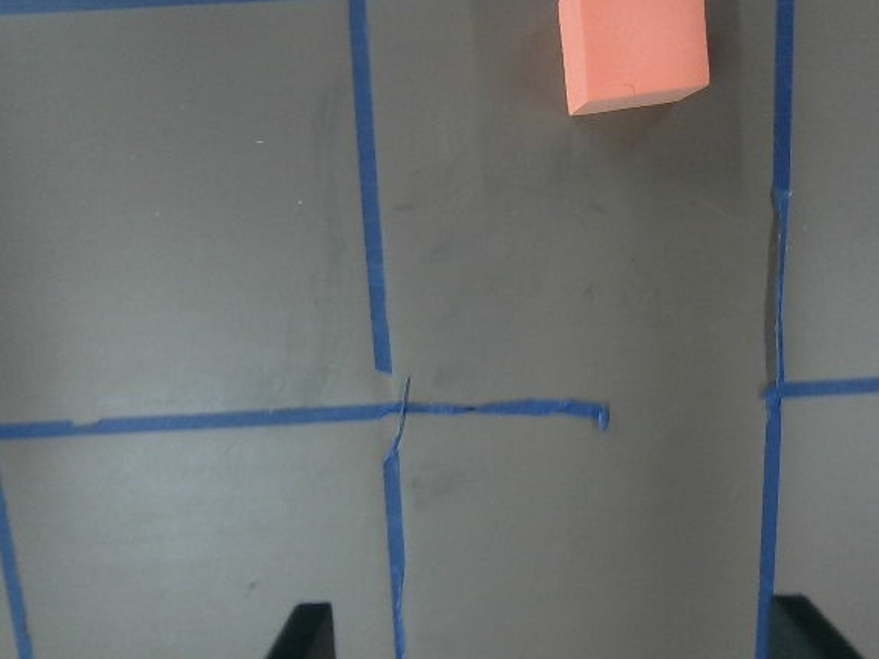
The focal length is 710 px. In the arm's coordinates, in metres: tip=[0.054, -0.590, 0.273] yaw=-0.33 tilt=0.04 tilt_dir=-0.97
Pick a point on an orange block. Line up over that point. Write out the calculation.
Orange block: pixel (634, 43)
Going straight down, the gripper lands at: (502, 397)
Error right in the image ≈ 0.064 m
Error up in the image ≈ 0.183 m
Image right, in the arm's axes = (cos(yaw), sin(yaw)) = (cos(-0.33), sin(-0.33)) = (0.946, -0.324)
Image up, in the arm's axes = (-sin(yaw), cos(yaw)) = (0.324, 0.946)
Move = error right × image right + error up × image up = 0.064 × (0.946, -0.324) + 0.183 × (0.324, 0.946) = (0.120, 0.152) m
Target = tip + move = (0.054, -0.590) + (0.120, 0.152) = (0.174, -0.438) m
Length of the move = √(0.120² + 0.152²) = 0.194 m
Already lined up (within 0.02 m)? 0.194 ≥ 0.02, so no
